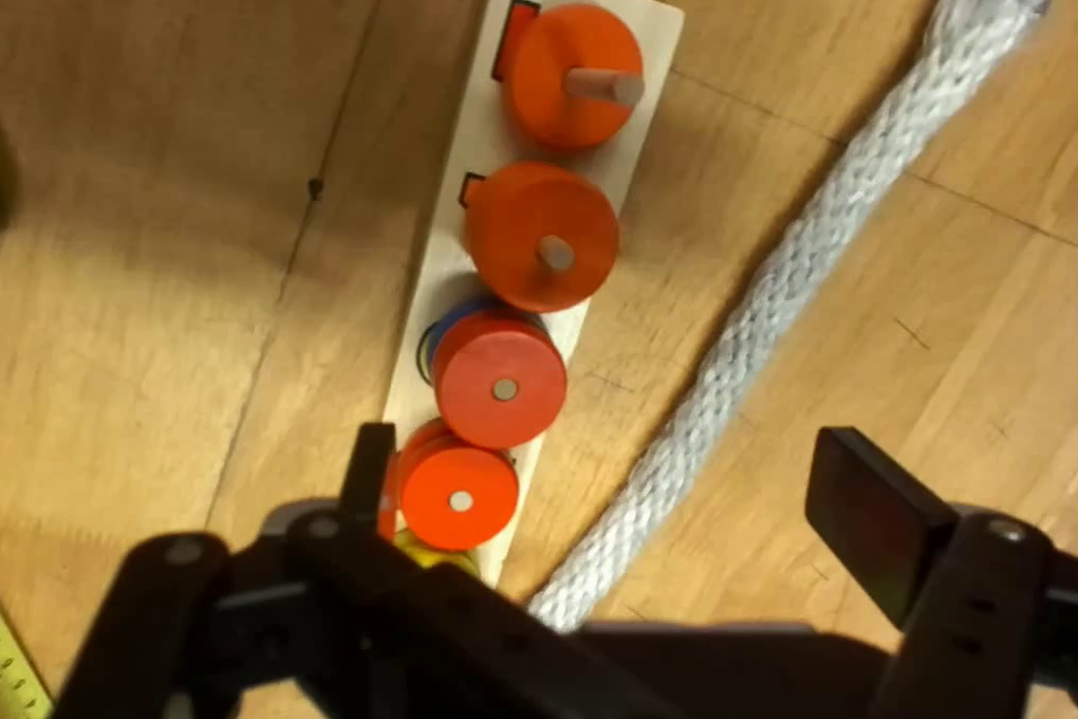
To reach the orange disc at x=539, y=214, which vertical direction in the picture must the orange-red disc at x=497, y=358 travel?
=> up
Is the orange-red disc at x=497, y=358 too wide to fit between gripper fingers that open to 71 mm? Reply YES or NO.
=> NO
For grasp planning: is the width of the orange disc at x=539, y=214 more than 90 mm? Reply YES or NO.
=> NO
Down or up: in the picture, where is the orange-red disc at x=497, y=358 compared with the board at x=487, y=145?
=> down
